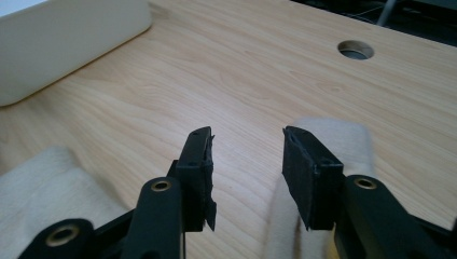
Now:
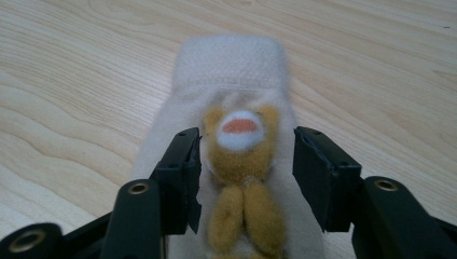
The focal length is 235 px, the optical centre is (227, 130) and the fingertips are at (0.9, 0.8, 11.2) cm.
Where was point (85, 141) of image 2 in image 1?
[230, 179]
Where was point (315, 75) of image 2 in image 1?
[392, 154]
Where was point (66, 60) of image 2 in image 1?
[212, 120]
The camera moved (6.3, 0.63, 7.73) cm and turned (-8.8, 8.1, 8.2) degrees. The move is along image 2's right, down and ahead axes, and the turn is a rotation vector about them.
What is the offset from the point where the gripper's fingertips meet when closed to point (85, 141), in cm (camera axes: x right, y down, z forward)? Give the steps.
In image 1: (230, 179)
Lens distortion: small
With the camera's turn undone = (230, 179) rotated by (8.8, -8.1, -8.2) degrees = (201, 144)
Disparity in x = 201 − 85 = 116 px
Pixels from centre = 201 − 227 = -26 px
Depth = (focal length × move right − pixels from centre × move ahead) / disparity = (235 × 6.3 − (-26) × 7.73) / 116 = (1480.5 − (-200.98)) / 116 = 1681.48 / 116 = 14.5 cm
Right of the camera = (x − centre x) × depth / focal length = (85 − 227) × 14.5 / 235 = -8.8 cm
Down from the camera = (y − centre y) × depth / focal length = (141 − 130) × 14.5 / 235 = 0.7 cm
From the fingertips = (right, down, depth) − fingertips = (-8.8, 0.7, 14.5) − (0.9, 0.8, 11.2) = (-9.7, -0.1, 3.3) cm
Between the fingers? no
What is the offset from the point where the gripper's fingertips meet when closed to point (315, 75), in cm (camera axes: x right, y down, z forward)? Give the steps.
In image 1: (392, 154)
Lens distortion: small, but the point shifts too little to triangulate reliably
Depth ≈ 17.0 cm
Right of the camera = (x − centre x) × depth / focal length = (315 − 227) × 17.0 / 235 = 6.4 cm
Down from the camera = (y − centre y) × depth / focal length = (75 − 130) × 17.0 / 235 = -4.0 cm
From the fingertips = (right, down, depth) − fingertips = (6.4, -4.0, 17.0) − (0.9, 0.8, 11.2) = (5.5, -4.8, 5.8) cm
Between the fingers? no
